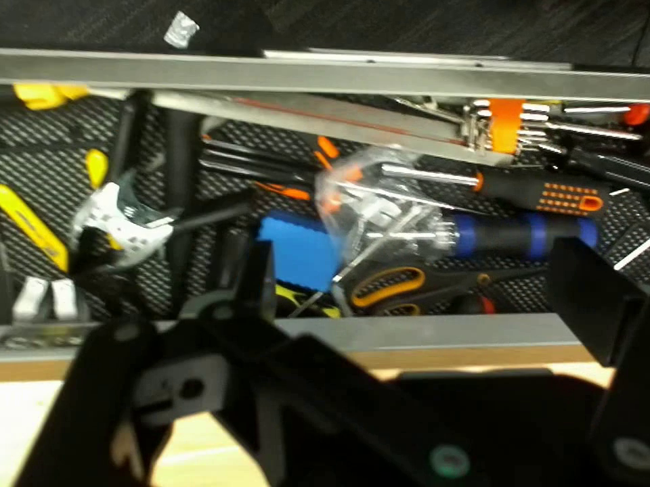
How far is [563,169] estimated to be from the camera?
1.406ft

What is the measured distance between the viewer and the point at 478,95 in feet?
1.18

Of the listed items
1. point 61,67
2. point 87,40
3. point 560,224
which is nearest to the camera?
point 61,67

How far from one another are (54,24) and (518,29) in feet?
3.33

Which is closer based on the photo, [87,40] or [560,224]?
[560,224]

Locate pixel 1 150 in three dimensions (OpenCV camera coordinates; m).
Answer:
(-0.250, -0.072, 0.392)

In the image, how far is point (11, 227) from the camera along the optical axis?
41.8 centimetres

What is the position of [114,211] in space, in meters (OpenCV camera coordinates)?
(-0.155, -0.024, 0.371)

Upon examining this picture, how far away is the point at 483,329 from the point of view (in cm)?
39.7

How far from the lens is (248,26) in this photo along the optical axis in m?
1.10

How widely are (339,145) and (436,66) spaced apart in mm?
109

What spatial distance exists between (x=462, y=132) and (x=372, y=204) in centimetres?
9.3

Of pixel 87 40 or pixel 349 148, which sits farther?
pixel 87 40

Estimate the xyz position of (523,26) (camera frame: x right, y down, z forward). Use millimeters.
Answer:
(461, -505, 1141)

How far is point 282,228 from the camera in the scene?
42.1 centimetres

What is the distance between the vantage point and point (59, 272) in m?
0.44

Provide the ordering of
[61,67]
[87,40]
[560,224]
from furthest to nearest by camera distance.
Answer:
[87,40] → [560,224] → [61,67]

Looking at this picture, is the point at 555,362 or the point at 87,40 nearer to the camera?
the point at 555,362

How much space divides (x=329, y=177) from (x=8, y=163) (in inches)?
9.93

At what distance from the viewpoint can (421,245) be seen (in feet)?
1.41

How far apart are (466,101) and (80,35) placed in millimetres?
971

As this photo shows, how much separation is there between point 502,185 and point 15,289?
1.424 feet

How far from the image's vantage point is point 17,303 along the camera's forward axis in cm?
43.9
